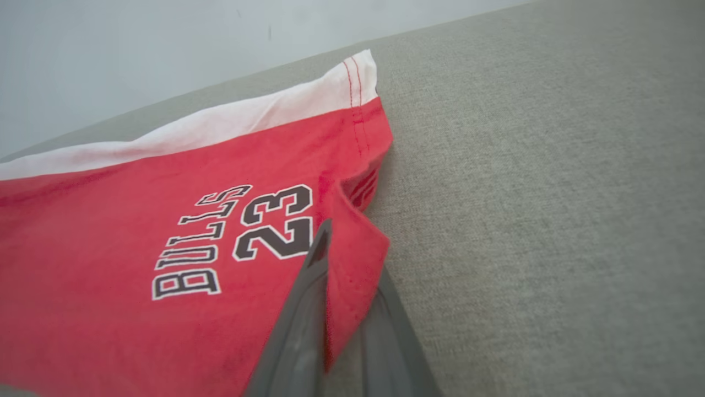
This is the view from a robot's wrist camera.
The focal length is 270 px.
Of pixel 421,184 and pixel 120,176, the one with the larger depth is pixel 120,176.
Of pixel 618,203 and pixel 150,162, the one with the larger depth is pixel 150,162.
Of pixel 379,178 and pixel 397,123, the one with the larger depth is pixel 397,123.
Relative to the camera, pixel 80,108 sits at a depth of 522 millimeters.
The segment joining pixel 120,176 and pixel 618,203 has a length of 281 millimeters.
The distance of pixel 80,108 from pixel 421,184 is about 738 millimeters.
